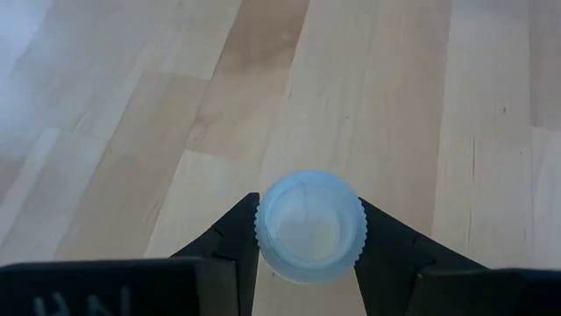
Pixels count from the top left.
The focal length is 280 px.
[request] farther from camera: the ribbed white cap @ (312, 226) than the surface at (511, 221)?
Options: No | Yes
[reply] No
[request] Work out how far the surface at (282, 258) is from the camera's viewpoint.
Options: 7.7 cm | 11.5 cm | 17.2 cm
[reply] 7.7 cm
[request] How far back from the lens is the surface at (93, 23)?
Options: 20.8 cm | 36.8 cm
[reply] 20.8 cm
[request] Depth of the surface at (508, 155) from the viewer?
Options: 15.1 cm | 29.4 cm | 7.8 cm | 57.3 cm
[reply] 15.1 cm
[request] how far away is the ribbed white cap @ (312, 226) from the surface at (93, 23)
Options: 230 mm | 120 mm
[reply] 230 mm
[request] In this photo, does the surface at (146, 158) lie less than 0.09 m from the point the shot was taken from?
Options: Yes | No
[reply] No
